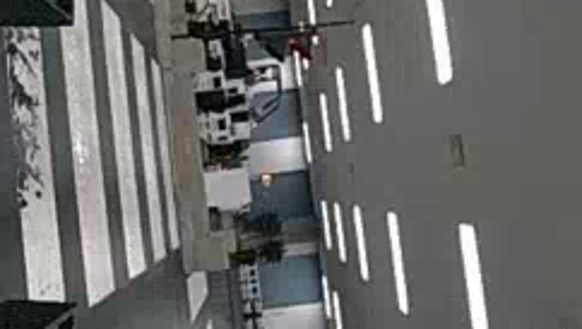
**Question:** From where the camera stands, is pixel (x=27, y=147) or pixel (x=289, y=164) closer?
**Answer:** Pixel (x=27, y=147)

**Question:** Could you work out the distance between pixel (x=532, y=80) and pixel (x=323, y=18)? Report lengths in m.
**Answer:** 7.51 metres

**Question:** I want to know how far pixel (x=580, y=217) is from pixel (x=27, y=147). Report lengths in m.
**Answer:** 2.80 metres

**Question:** Which is nearer in depth, pixel (x=323, y=18) or pixel (x=465, y=63)?
**Answer:** Pixel (x=465, y=63)

